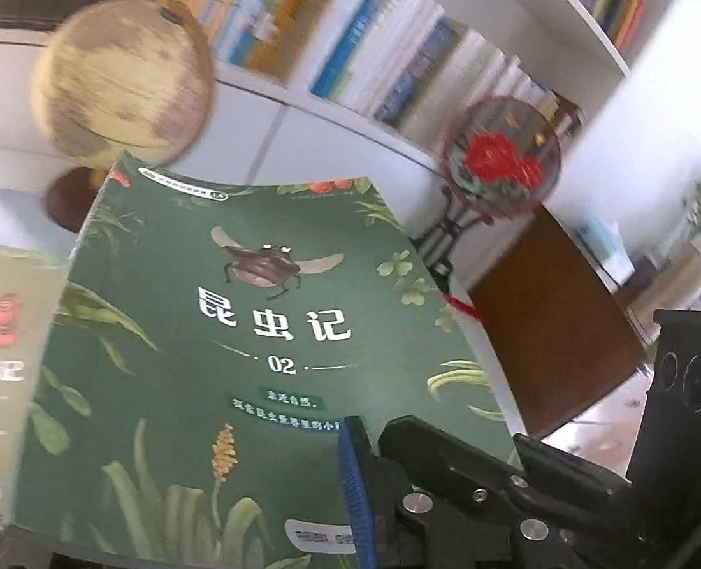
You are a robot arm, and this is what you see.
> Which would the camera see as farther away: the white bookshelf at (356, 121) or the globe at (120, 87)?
The white bookshelf is further away.
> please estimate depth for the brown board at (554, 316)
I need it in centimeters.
Estimated at 62.5 centimetres.
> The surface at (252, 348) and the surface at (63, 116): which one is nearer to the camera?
That's the surface at (252, 348).
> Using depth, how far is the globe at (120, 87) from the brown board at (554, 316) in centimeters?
Roughly 69.4 centimetres.
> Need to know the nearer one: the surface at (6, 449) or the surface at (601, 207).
The surface at (6, 449) is closer to the camera.
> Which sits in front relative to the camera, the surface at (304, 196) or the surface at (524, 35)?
The surface at (304, 196).
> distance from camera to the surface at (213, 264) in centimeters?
I'd say 15.9 centimetres.
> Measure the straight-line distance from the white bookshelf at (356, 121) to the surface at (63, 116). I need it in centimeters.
My estimate is 38.9 centimetres.
